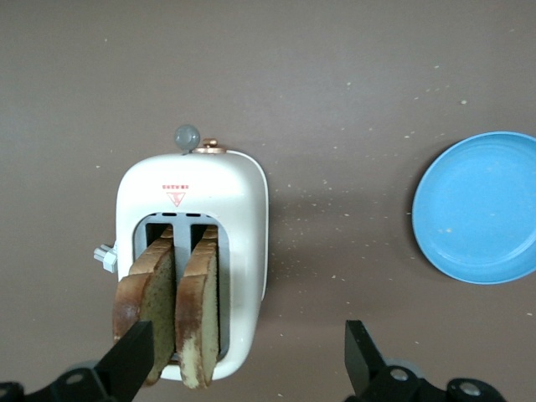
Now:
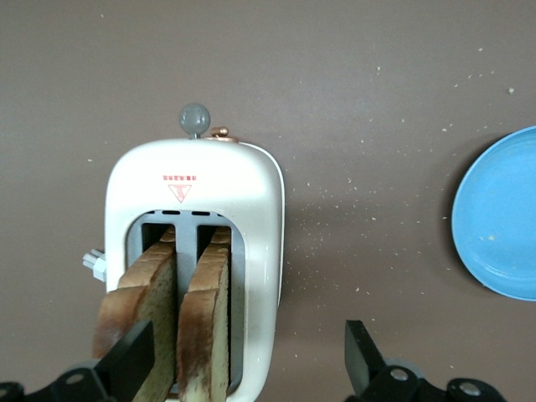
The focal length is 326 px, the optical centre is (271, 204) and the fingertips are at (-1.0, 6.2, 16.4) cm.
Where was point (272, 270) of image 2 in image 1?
[253, 260]
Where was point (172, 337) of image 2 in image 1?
[171, 315]
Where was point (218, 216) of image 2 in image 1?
[207, 217]
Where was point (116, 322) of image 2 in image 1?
[129, 299]
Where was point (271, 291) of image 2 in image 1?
[253, 277]
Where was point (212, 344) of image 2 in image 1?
[202, 315]
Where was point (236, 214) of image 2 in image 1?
[222, 215]
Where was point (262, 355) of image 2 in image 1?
[246, 327]
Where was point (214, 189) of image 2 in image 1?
[204, 195]
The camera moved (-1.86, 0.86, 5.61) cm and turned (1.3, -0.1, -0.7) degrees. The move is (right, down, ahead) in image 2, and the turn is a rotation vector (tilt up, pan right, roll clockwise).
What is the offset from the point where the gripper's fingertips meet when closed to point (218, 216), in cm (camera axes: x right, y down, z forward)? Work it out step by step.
In image 1: (207, 217)
Lens distortion: small
Corrected for the turn = (207, 217) rotated by (-1.3, 0.1, 0.7) degrees = (207, 224)
Parallax in x = 207 - 218 = -11 px
Pixels from centre = 207 - 271 = -64 px
Depth = (focal length * move right - pixels from centre * move ahead) / parallax = (326 * (-1.86) - (-64) * 5.61) / (-11) = (-606.36 - (-359.04)) / (-11) = -247.32 / (-11) = 22.5 cm
Right of the camera = (x - centre x) * depth / focal length = (218 - 271) * 22.5 / 326 = -3.7 cm
Down from the camera = (y - centre y) * depth / focal length = (216 - 204) * 22.5 / 326 = 0.8 cm
From the fingertips = (right, down, depth) - fingertips = (-3.7, 0.8, 22.5) - (-1.0, 6.2, 16.4) = (-2.7, -5.4, 6.1) cm
Would the fingertips close on that exact spot? no
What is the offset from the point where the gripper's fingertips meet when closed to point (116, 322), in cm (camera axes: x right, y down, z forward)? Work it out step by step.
In image 1: (129, 299)
Lens distortion: small
Corrected for the turn = (129, 299) rotated by (-1.3, 0.1, 0.7) degrees = (128, 305)
Parallax in y = 305 - 322 = -17 px
Pixels from centre = 305 - 204 = 101 px
Depth = (focal length * move down - pixels from centre * move ahead) / parallax = (326 * 0.86 - 101 * 5.61) / (-17) = (280.36 - 566.61) / (-17) = -286.25 / (-17) = 16.8 cm
Right of the camera = (x - centre x) * depth / focal length = (116 - 271) * 16.8 / 326 = -8.0 cm
Down from the camera = (y - centre y) * depth / focal length = (322 - 204) * 16.8 / 326 = 6.1 cm
From the fingertips = (right, down, depth) - fingertips = (-8.0, 6.1, 16.8) - (-1.0, 6.2, 16.4) = (-7.0, -0.1, 0.4) cm
Would the fingertips close on that exact spot? no
